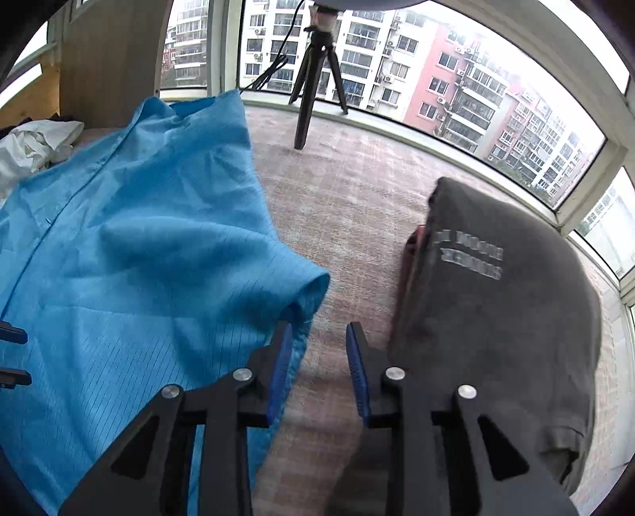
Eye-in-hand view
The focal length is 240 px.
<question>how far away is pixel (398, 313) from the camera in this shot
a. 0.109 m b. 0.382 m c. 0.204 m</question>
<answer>c. 0.204 m</answer>
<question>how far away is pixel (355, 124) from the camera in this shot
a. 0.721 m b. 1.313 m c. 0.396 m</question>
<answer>c. 0.396 m</answer>
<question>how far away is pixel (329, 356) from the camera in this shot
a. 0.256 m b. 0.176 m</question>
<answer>b. 0.176 m</answer>
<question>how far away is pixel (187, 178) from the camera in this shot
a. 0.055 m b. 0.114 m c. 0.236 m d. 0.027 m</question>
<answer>c. 0.236 m</answer>
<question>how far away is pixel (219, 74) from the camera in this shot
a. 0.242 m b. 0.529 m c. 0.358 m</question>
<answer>c. 0.358 m</answer>
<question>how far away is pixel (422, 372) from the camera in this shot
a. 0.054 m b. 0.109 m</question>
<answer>b. 0.109 m</answer>
